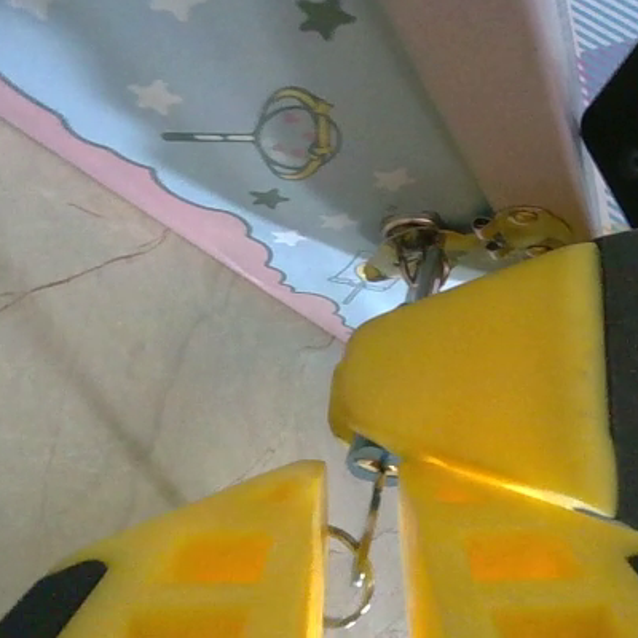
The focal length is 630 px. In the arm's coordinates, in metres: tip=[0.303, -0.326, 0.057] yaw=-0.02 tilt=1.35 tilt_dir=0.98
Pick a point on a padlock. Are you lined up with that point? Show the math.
Padlock: at (369, 460)
Going straight down, the gripper lands at: (364, 494)
Offset right in the image ≈ 0.008 m
Offset up in the image ≈ 0.006 m
Image right, in the arm's axes = (cos(yaw), sin(yaw)) = (cos(-0.02), sin(-0.02)) = (1.000, -0.020)
Image up, in the arm's axes = (-sin(yaw), cos(yaw)) = (0.020, 1.000)
Move = offset right * image right + offset up * image up = 0.008 * (1.000, -0.020) + 0.006 * (0.020, 1.000) = (0.008, 0.006) m
New position = tip + move = (0.303, -0.326) + (0.008, 0.006) = (0.311, -0.320) m
Length of the move = sqrt(0.008^2 + 0.006^2) = 0.010 m
Lined up (within 0.02 m)? 0.010 < 0.02, so yes
